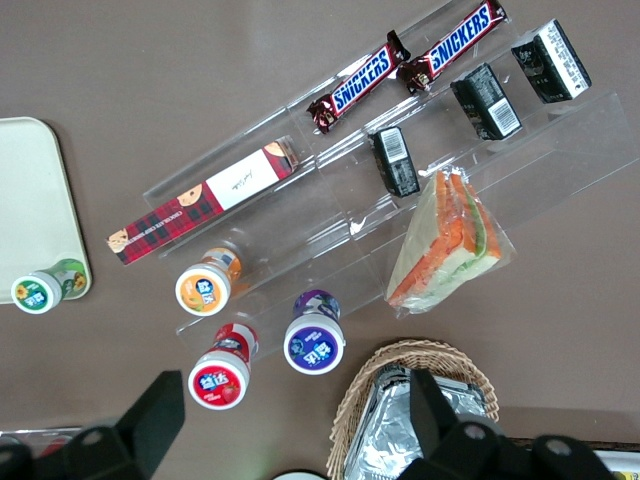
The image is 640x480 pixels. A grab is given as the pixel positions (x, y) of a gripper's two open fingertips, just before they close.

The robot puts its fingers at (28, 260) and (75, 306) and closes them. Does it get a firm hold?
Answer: Yes

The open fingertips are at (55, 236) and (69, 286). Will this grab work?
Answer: No

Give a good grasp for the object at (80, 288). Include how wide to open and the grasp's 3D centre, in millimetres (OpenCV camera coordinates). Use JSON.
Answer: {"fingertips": [[33, 263], [65, 308]], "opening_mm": 75, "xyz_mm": [-380, 63, 529]}

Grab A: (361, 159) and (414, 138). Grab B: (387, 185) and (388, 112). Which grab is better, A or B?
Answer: A

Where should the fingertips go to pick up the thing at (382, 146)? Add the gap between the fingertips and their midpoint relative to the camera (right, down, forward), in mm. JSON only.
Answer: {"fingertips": [[357, 168], [419, 131]], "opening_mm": 76, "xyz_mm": [69, -98, 416]}

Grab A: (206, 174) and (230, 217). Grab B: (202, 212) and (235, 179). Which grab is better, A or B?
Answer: A

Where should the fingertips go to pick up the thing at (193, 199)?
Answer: [[189, 184], [214, 222]]

